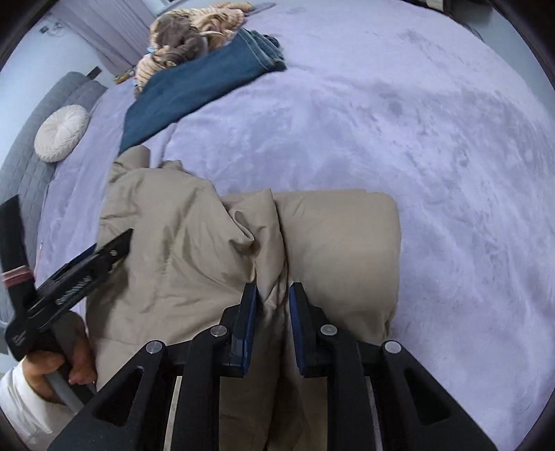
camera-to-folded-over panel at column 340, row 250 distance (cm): 10.9
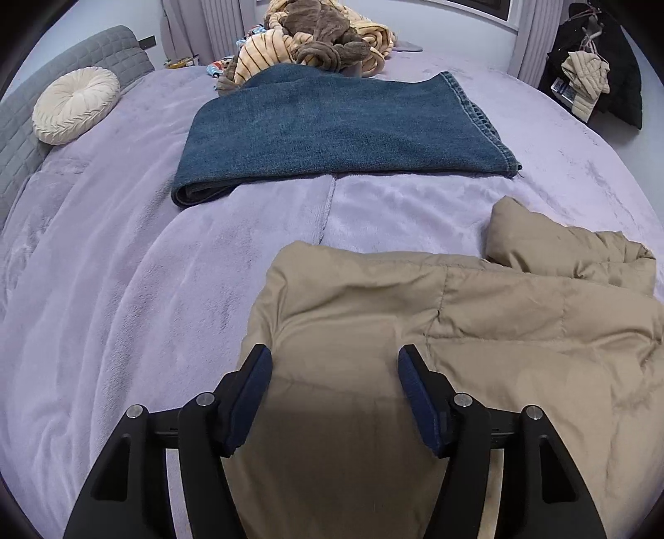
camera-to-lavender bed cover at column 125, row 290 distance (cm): 16.9
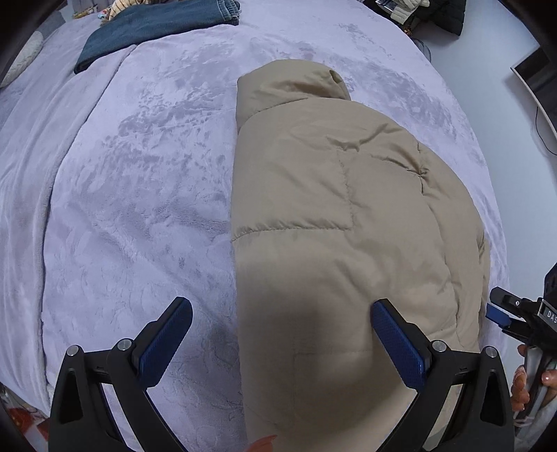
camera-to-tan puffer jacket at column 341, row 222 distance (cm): 13.0
